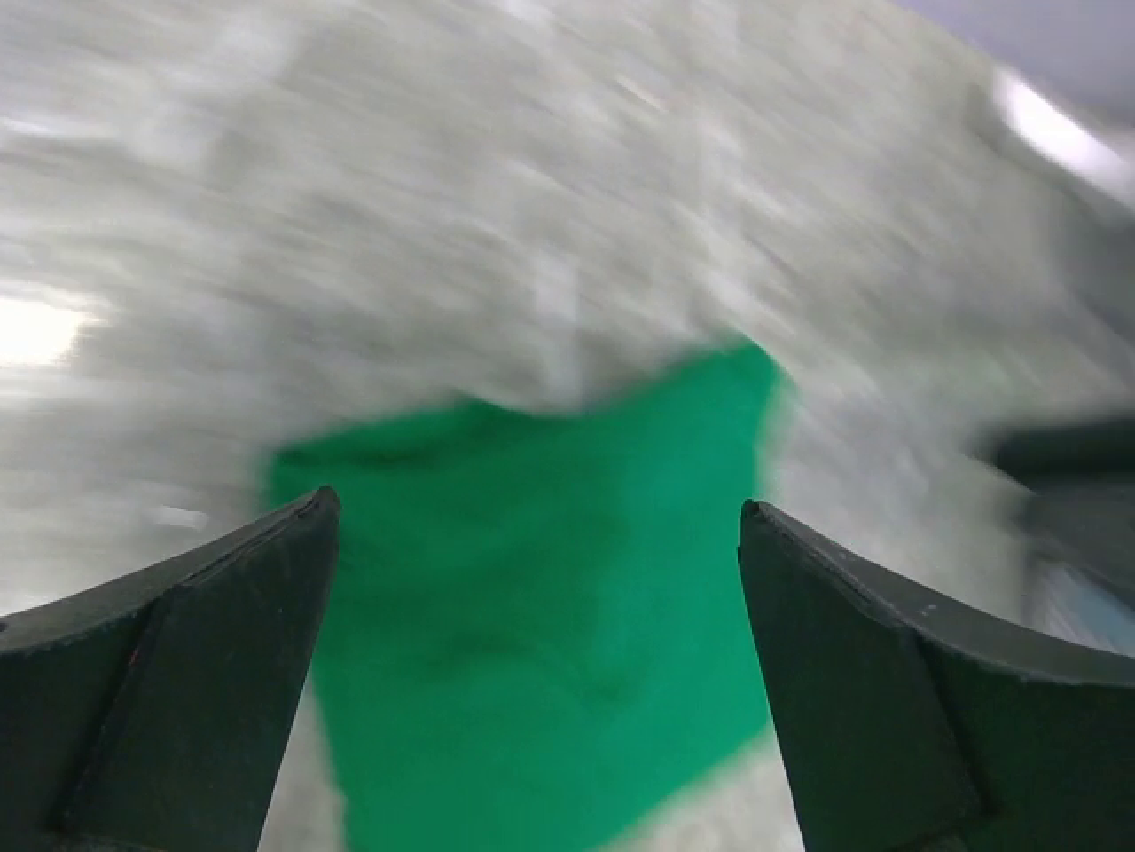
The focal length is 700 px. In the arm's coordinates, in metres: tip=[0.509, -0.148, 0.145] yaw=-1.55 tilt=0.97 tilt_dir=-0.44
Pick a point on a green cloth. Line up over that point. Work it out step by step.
Green cloth: at (538, 661)
Spot straight below the gripper: (365, 462)
Offset right in the image ≈ 0.073 m
Offset up in the image ≈ -0.089 m
Image right, in the arm's axes = (cos(yaw), sin(yaw)) = (cos(-1.55), sin(-1.55)) = (0.021, -1.000)
Image up, in the arm's axes = (-sin(yaw), cos(yaw)) = (1.000, 0.021)
Move = offset right * image right + offset up * image up = 0.073 * (0.021, -1.000) + (-0.089) * (1.000, 0.021) = (-0.087, -0.075) m
New position = tip + move = (0.509, -0.148) + (-0.087, -0.075) = (0.422, -0.223) m
Length of the move = sqrt((-0.087)^2 + (-0.075)^2) = 0.115 m
Lined up to begin with (within 0.02 m)? 0.115 >= 0.02, so no
